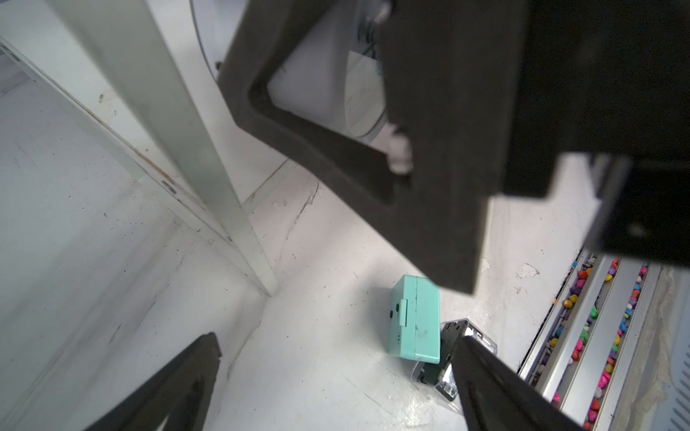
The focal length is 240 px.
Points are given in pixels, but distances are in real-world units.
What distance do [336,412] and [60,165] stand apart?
0.389 m

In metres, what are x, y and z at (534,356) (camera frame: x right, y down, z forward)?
(0.206, 0.141, 0.252)

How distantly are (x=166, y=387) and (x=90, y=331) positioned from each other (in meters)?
0.234

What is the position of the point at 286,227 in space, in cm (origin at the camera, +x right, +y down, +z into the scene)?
(-5.9, 1.5, 27.6)

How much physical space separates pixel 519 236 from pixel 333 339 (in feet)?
0.856

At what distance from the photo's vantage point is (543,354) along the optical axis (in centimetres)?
25.5

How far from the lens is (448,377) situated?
0.589 ft

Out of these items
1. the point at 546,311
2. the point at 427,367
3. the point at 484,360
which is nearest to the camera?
the point at 484,360

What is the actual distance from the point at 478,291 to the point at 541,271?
91 mm

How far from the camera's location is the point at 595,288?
0.292 m

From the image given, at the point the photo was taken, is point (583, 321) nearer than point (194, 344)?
No

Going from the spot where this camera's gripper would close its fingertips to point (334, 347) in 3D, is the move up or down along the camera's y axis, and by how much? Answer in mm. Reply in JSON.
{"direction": "down", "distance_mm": 70}

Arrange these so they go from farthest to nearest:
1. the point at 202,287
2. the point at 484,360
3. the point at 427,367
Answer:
the point at 202,287 > the point at 427,367 > the point at 484,360

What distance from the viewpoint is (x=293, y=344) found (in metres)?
0.228

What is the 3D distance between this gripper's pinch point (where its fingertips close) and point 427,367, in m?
0.151

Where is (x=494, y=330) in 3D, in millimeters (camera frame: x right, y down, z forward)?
(165, 116, 254)

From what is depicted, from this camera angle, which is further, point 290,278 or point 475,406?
point 290,278

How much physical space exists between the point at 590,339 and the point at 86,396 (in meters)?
0.489

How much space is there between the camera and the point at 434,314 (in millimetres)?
193

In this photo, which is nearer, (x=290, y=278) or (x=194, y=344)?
(x=194, y=344)

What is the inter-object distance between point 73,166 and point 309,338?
1.069 feet

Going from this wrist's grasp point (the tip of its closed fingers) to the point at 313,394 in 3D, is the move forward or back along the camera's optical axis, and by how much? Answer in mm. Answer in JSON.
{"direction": "forward", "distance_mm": 118}

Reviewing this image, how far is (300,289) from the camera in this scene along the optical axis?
9.80 inches

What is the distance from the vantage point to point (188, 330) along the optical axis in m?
0.223

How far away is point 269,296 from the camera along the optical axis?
0.243 m

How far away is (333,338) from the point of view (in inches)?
9.20

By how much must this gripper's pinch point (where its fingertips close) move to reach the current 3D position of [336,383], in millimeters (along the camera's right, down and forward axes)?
(-3, 95, 123)
